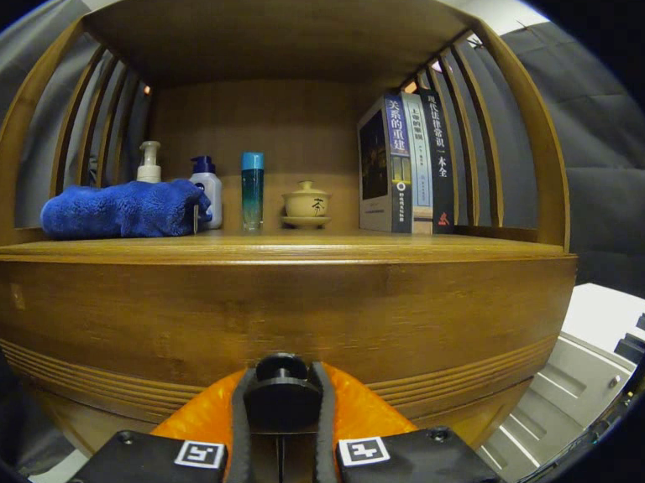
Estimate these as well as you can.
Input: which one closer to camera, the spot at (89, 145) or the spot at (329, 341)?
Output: I'd say the spot at (329, 341).
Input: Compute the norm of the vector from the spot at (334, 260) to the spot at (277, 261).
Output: They're about 3.0 cm apart.
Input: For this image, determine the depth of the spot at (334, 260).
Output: 14.4 cm.
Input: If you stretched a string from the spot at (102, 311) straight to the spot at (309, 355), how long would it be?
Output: Best guess: 13.2 cm.
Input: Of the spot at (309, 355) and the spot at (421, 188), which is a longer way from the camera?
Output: The spot at (421, 188).
